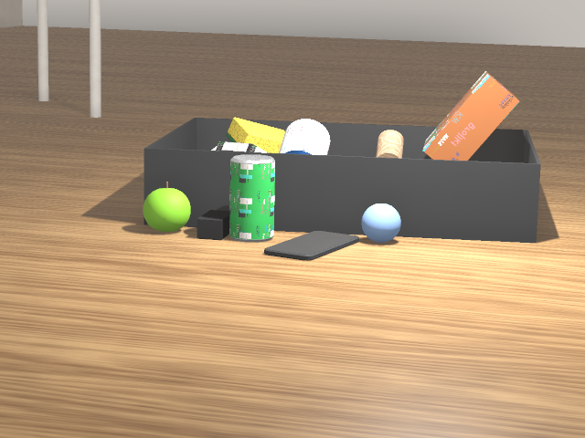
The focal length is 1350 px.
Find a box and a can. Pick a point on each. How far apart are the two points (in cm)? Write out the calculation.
Box: pixel (471, 120), depth ≈ 214.2 cm
Can: pixel (251, 198), depth ≈ 197.0 cm
Offset in the image plane ≈ 36.5 cm
Depth offset = 214.2 - 197.0 = 17.2 cm
Total distance = √(offset in the image plane² + depth offset²) = √(36.5² + 17.2²) = 40.3 cm
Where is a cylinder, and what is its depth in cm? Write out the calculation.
Position in the image: (389, 144)
Edge pixels: (378, 142), (402, 145)
Size in pixels = √((402 - 378)² + (145 - 142)²) = 24 px
Real size ≈ 4.0 cm
Depth = focal length · real size / size in pixels = 1350 · 4.0 / 24 = 225.0 cm
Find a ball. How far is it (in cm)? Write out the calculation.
Position in the image: (381, 223)
Edge pixels: (361, 223), (400, 223)
Size in pixels = 400 - 361 = 39 px
Real size ≈ 5.8 cm
Depth = focal length · real size / size in pixels = 1350 · 5.8 / 39 = 200.8 cm
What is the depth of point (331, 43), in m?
6.291
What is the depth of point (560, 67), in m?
5.197
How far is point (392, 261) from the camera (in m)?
1.885
